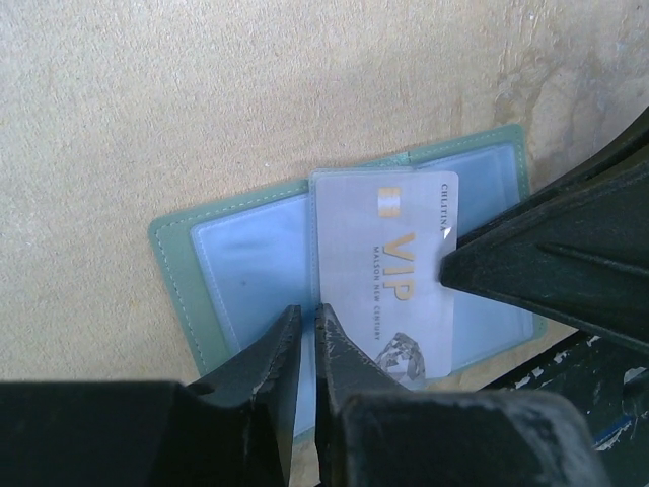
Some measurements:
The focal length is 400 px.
**Question:** Is it the surface at (477, 353) or the surface at (104, 287) that's closer to the camera?
(A) the surface at (477, 353)
(B) the surface at (104, 287)
**Answer:** B

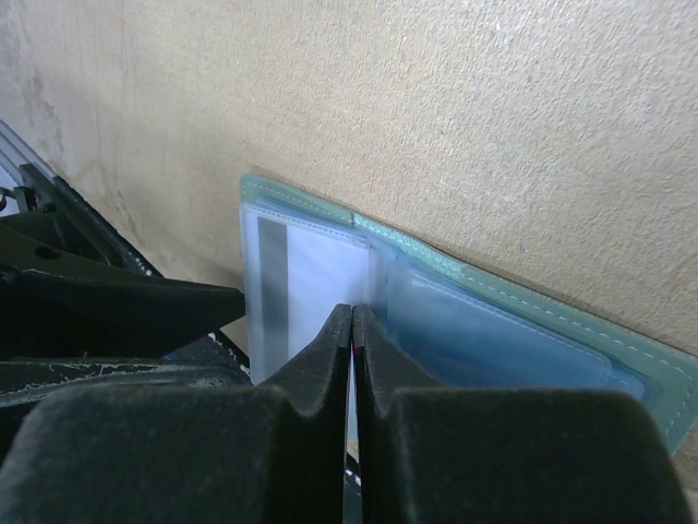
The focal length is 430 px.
**Question:** Is it the surface at (275, 221) or the surface at (580, 130) that's closer to the camera?
(A) the surface at (580, 130)
(B) the surface at (275, 221)
**Answer:** A

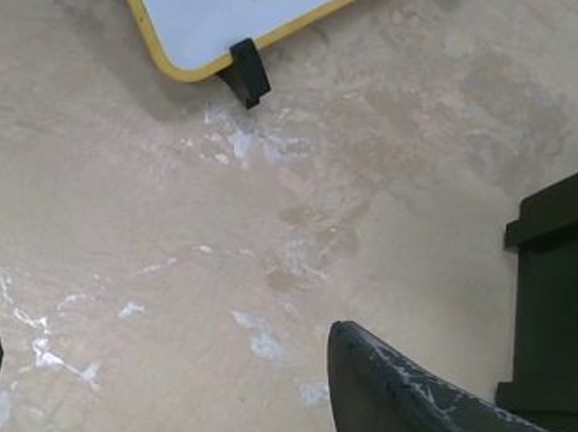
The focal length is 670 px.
**Question:** Is it the surface at (57, 24) or the surface at (471, 46) that's closer to the camera?
(A) the surface at (471, 46)
(B) the surface at (57, 24)
**Answer:** B

